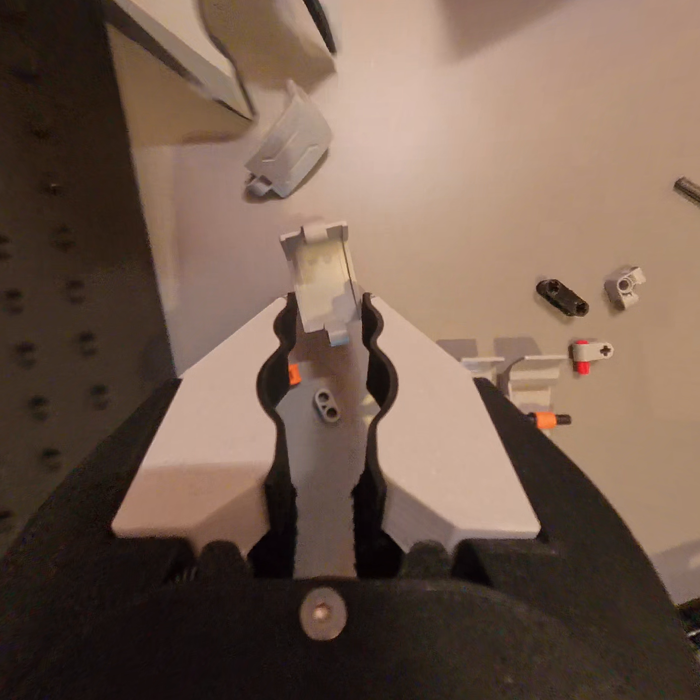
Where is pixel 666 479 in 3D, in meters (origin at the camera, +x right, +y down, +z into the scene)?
(0.153, 0.062, 0.208)

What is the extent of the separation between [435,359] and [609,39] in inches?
7.51

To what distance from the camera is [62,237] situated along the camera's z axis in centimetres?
15.0

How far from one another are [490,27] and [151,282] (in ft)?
0.618

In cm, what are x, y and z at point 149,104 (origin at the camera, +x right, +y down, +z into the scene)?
(-8.8, -10.8, 16.6)

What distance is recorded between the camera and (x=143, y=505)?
0.065 meters

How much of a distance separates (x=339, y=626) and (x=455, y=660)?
0.015 metres

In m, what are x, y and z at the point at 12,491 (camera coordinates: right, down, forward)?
(-0.137, 0.057, 0.156)

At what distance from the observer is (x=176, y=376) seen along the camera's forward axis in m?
0.177

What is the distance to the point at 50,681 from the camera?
0.141 ft

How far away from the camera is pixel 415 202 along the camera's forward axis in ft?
0.598

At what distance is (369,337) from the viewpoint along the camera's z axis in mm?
126

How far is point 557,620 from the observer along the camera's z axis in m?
0.055

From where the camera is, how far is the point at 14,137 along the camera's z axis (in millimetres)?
144

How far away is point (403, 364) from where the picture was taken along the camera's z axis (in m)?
0.099

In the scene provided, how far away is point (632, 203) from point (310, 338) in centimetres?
16.2
